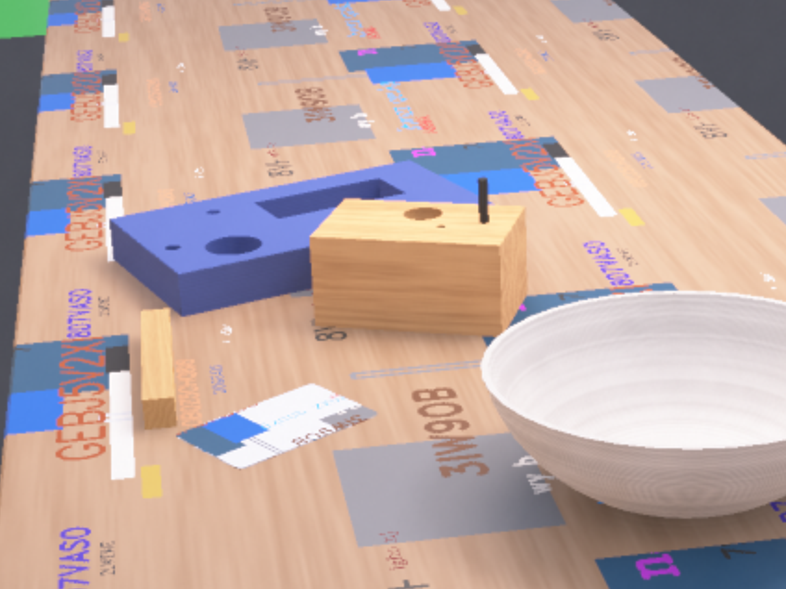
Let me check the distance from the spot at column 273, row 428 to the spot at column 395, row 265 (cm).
14.2
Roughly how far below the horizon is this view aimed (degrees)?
21
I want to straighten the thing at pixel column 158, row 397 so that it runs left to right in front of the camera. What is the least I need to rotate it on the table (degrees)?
83
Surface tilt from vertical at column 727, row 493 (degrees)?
36
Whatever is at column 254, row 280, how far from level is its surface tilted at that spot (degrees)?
90
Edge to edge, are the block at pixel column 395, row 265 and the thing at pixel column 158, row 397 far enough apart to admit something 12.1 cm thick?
no
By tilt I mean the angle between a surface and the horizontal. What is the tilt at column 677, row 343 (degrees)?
59
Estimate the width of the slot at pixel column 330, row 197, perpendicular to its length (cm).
3.8
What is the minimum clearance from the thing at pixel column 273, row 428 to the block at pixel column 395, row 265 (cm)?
7.9
